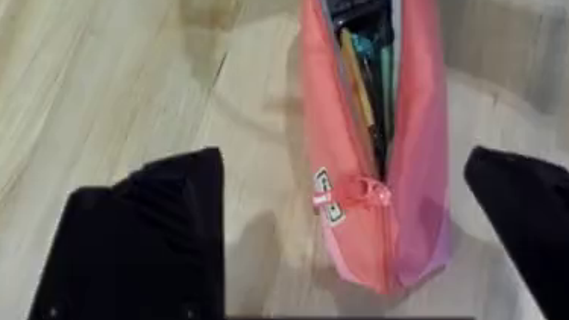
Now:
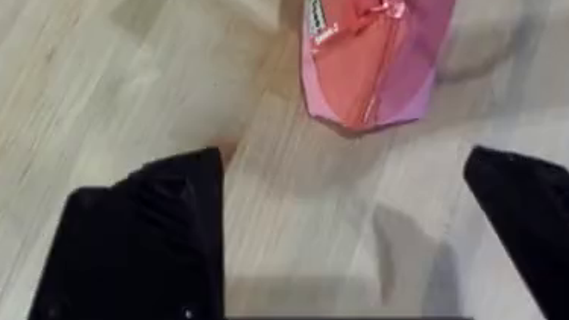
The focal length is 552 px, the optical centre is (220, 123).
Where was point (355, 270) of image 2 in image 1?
out of view
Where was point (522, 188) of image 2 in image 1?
on the gripper
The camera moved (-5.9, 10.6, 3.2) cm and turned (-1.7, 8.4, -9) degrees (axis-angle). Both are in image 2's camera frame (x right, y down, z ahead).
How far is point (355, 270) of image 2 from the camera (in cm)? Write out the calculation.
In image 1: out of view, so can't triangulate
Depth ≈ 33.4 cm
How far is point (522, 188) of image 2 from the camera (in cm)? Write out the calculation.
In image 1: it moves with the camera, so can't triangulate
Depth ≈ 17.2 cm
